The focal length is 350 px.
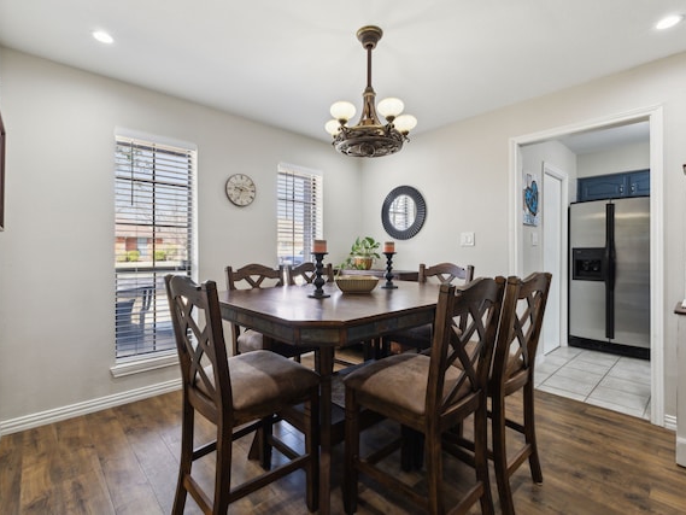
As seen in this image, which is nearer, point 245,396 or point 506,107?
point 245,396

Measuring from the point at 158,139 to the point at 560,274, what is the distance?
4388mm

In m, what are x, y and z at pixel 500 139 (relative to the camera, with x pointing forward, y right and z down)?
(3.18, 1.42, -1.06)

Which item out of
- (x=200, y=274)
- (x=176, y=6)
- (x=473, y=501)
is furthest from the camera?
(x=200, y=274)

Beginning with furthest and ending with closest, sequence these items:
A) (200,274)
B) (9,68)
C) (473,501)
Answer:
(200,274), (9,68), (473,501)

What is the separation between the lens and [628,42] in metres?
2.17

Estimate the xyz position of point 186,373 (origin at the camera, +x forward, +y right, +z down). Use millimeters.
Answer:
(1509, -675, 498)

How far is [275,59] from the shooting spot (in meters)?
2.35

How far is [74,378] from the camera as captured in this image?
2418mm

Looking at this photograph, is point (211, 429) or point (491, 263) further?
point (491, 263)

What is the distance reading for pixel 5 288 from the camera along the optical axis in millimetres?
2156

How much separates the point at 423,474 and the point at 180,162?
2.87 m

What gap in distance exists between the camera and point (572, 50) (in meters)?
2.25

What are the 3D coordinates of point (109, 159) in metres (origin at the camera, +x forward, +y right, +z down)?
(2.55, -1.70, -0.71)

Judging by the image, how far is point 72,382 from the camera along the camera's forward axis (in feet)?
7.91

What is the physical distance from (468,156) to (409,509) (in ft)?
9.70

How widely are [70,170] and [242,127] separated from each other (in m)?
1.46

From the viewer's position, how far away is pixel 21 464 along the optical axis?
187 centimetres

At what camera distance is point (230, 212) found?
3229 mm

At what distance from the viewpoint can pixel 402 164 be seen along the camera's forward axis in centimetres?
400

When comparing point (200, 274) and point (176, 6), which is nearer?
point (176, 6)

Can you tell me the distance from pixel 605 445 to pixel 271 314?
213cm

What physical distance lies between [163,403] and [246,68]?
254cm
